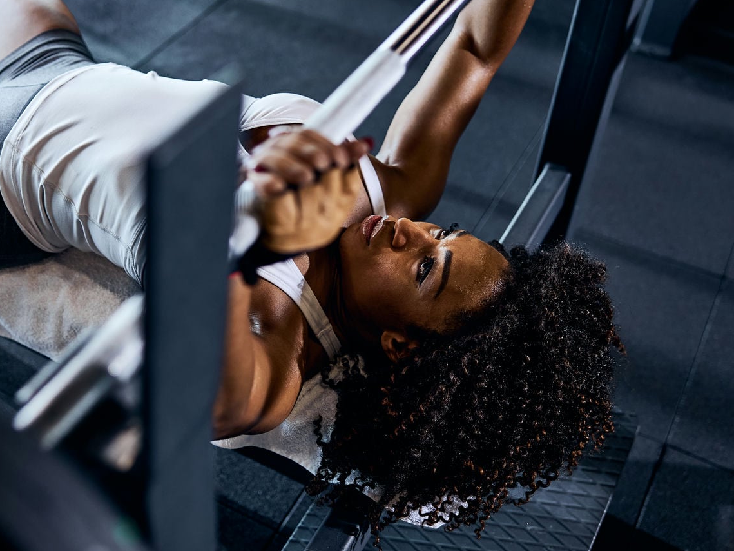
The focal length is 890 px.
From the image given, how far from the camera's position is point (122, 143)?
51.3 inches

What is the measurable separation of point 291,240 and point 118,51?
237 centimetres

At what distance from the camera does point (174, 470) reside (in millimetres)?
581

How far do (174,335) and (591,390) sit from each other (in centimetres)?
93

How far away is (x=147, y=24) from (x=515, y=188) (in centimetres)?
137

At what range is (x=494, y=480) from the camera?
1.26m

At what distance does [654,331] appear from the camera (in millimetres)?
2355

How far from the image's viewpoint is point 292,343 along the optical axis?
4.18 ft

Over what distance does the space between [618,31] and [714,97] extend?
5.31 feet

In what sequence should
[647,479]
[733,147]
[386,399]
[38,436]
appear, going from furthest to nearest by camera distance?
[733,147] > [647,479] > [386,399] > [38,436]

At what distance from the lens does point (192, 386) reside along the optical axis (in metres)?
0.56

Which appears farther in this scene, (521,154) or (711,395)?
(521,154)

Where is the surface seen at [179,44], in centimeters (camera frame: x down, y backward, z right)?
(-77, -294, -63)

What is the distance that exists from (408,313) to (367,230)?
0.15 m

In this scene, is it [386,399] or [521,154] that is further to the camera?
[521,154]

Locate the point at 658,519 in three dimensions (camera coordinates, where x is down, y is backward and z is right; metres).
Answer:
(0.51, -1.97, 0.61)

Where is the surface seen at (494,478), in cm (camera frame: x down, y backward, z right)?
(28, -125, 17)

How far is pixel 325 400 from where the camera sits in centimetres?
134

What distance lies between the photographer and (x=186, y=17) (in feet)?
10.1

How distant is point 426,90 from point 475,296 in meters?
0.46

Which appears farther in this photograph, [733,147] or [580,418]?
[733,147]

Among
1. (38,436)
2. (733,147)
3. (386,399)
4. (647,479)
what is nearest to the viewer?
(38,436)

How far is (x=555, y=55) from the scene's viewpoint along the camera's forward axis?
3.17 metres
